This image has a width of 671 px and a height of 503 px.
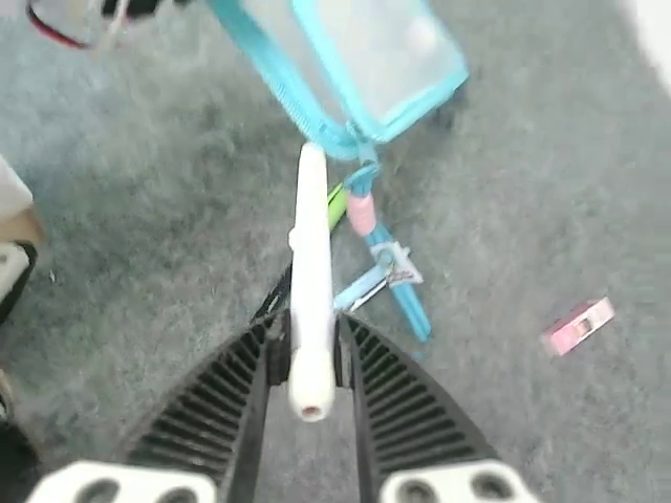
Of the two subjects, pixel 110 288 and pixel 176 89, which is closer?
pixel 110 288

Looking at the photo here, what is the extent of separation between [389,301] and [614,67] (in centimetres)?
30.4

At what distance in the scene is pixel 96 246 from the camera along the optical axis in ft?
0.929

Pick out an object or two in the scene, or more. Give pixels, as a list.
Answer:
- white pen [310, 237]

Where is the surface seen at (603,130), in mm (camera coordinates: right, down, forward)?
(221, -104, 408)

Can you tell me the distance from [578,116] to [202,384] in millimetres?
405

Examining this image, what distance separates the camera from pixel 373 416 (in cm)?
9.4

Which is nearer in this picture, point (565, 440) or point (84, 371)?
point (84, 371)

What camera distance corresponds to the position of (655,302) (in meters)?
0.390

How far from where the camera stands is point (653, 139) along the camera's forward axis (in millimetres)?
421

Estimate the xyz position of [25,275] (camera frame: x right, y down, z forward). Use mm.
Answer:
(-181, 13, 268)

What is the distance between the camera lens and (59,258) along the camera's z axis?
277 millimetres

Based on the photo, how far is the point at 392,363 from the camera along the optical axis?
4.45 inches

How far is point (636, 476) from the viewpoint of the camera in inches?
13.96

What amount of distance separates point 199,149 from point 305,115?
0.423 feet

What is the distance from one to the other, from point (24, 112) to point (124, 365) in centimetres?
16.4

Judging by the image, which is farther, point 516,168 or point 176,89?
point 516,168

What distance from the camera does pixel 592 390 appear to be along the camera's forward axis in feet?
1.176
